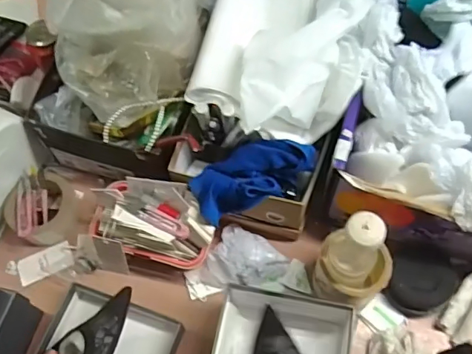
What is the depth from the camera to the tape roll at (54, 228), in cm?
70.3
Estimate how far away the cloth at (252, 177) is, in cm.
60.6
